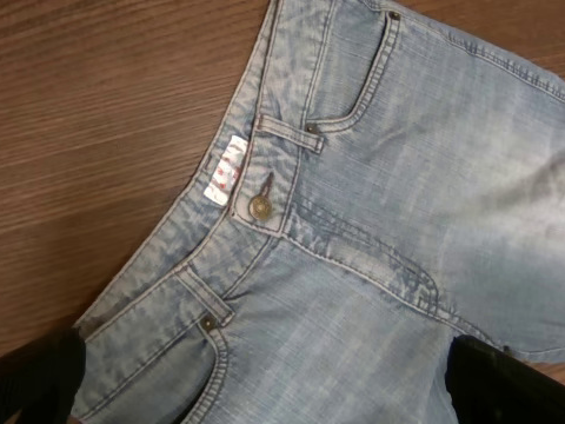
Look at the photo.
Operator: How far does the point at (265, 262) lie from the point of view of this shot?
Robot: It's 28.8cm away.
Operator: Work out how far the point at (280, 398) is from the camera's viewpoint.
Robot: 28.8cm from the camera.
Operator: Would you say the point at (236, 63) lies more than 10cm from where the camera is? (yes/no)
Robot: Yes.
Operator: distance from camera to the point at (344, 144)?
Robot: Estimated at 30.4cm.
Operator: How far does the camera sit from the point at (111, 104)?
Robot: 26.5cm from the camera.
Operator: How far away does the point at (328, 252) sit from the point where this was shot?
Robot: I'd say 29.8cm.
Operator: Let me know the depth of the point at (184, 377).
Robot: Roughly 27.2cm from the viewpoint.
Operator: Find the distance between the point at (280, 398) and the point at (328, 252).
Robot: Best guess: 11.6cm.
